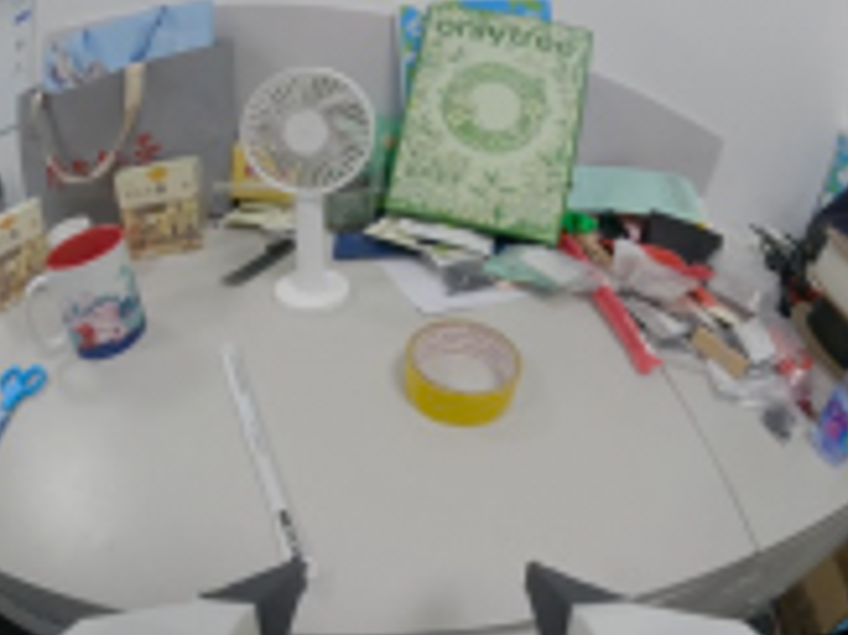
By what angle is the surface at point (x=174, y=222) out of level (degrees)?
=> 88 deg.
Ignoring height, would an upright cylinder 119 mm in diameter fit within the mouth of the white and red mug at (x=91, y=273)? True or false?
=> False.
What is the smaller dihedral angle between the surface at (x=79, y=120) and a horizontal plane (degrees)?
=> 85 deg.
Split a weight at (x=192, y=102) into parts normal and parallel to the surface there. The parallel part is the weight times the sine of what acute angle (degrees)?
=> 90 deg.
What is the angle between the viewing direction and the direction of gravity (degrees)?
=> 56 deg.
